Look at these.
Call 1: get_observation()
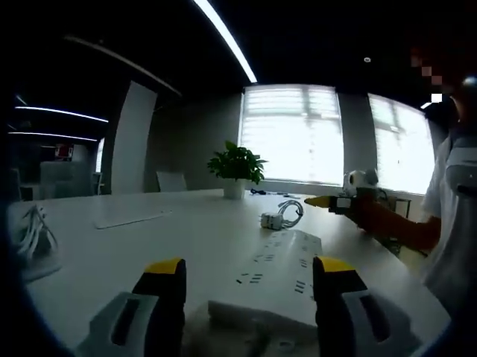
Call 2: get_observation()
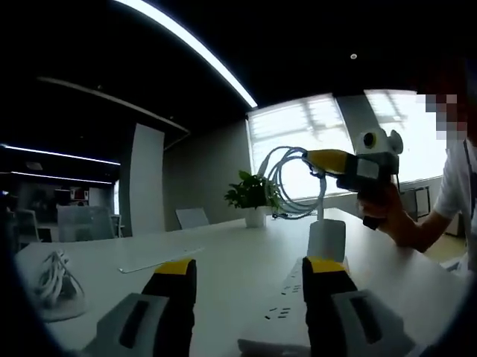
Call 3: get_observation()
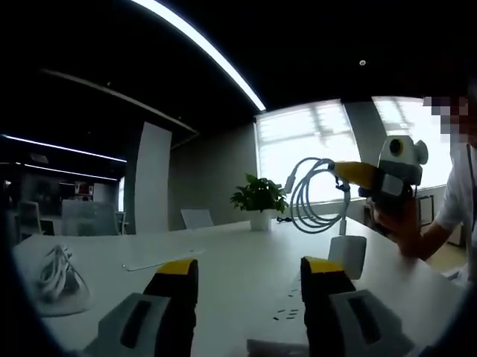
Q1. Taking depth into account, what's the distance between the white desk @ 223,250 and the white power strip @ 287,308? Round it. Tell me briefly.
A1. Approximately 39 cm.

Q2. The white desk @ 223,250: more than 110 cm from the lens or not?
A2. No

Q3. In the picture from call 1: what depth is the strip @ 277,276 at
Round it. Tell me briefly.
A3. 13 cm or so.

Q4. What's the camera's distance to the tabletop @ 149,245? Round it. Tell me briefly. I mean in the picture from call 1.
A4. 22 cm or so.

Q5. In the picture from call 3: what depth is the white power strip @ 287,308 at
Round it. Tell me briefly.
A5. 16 cm.

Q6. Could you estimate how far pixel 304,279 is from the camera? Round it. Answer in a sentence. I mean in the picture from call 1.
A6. It's roughly 12 cm from the lens.

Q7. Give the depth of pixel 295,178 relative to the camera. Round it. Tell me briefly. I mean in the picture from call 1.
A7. Somewhere near 247 cm.

